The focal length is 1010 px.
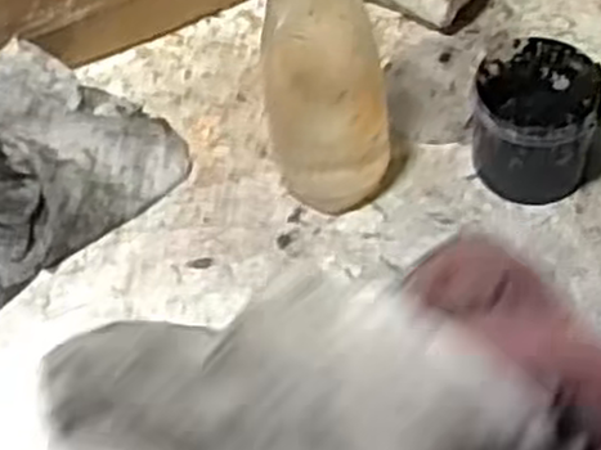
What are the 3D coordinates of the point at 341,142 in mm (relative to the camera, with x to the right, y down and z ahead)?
(25, -50, 609)

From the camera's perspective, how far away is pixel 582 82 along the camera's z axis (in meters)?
0.61

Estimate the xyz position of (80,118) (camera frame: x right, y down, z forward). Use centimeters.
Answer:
(-14.5, -7.2, 69.4)

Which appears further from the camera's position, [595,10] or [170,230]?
[595,10]

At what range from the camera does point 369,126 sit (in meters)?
0.61

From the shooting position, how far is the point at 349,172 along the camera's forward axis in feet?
2.07

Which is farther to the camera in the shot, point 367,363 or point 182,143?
point 182,143

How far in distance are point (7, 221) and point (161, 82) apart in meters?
0.16

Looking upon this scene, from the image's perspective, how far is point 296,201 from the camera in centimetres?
66.6

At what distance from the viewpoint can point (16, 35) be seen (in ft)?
2.32

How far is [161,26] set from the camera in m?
0.76

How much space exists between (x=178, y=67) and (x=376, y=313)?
0.57 m

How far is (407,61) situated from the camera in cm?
72.7

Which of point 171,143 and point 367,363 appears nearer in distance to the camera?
point 367,363

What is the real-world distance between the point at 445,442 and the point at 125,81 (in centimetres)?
59.8

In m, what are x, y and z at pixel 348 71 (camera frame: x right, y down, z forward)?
(0.027, -0.086, 0.560)

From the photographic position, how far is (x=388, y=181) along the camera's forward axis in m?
0.67

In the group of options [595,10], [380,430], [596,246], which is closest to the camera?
[380,430]

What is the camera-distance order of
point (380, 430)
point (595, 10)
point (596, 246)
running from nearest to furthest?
1. point (380, 430)
2. point (596, 246)
3. point (595, 10)

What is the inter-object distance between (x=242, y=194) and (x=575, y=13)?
0.31m

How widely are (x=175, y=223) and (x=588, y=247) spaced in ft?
0.88

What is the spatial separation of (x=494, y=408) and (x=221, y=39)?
0.60 metres

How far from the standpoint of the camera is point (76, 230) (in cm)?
65.5
